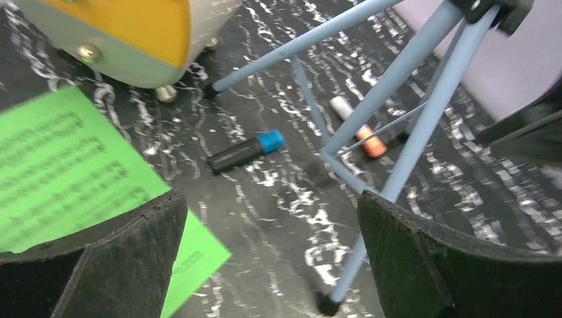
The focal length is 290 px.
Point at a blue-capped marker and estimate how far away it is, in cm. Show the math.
Pixel: (264, 144)
Edges: (210, 166), (283, 137)
Span in the image = √((283 - 210)² + (166 - 137)²) = 79 px
Physical span ≈ 10.7 cm
Distance from the camera = focal length × physical span / span in the image = 290 × 10.7 / 79 = 39.3 cm
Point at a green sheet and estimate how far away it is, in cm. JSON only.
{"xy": [73, 165], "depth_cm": 31.8}
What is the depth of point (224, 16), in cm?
32.4
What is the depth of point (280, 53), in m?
0.30
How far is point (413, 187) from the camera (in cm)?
44.5
